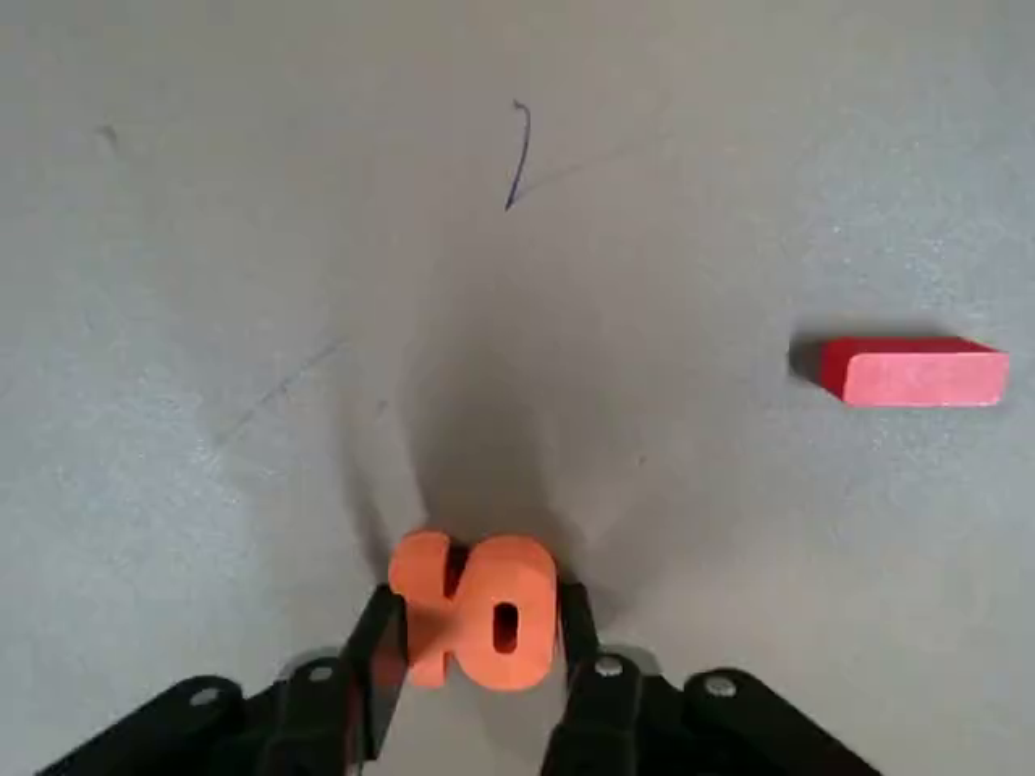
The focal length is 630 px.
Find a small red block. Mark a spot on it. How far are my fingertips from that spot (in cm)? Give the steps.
Where the fingertips would meet: at (485, 610), depth ≈ 15.6 cm
Small red block: at (914, 371), depth ≈ 12.6 cm
Forward = object depth − fingertip depth = 12.6 − 15.6 = -3.0 cm
Right of the fingertips ≈ 8.8 cm
Down from the fingertips ≈ -5.9 cm
Straight-line distance = √(forward² + right² + down²) = √((-3.0)² + 8.8² + (-5.9)²) = 11.0 cm
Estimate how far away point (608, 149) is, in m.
0.127
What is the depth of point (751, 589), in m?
0.156
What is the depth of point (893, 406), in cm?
14.0
